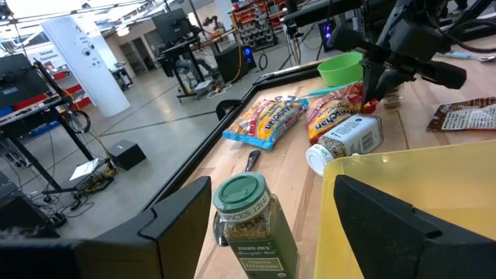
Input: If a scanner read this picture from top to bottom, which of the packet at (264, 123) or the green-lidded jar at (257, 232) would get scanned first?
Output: The packet
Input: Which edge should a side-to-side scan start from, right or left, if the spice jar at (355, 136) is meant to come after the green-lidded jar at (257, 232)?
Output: Left
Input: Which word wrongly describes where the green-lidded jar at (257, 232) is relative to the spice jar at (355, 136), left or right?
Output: Right
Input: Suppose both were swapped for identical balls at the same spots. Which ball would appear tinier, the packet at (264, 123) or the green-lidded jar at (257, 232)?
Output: The packet
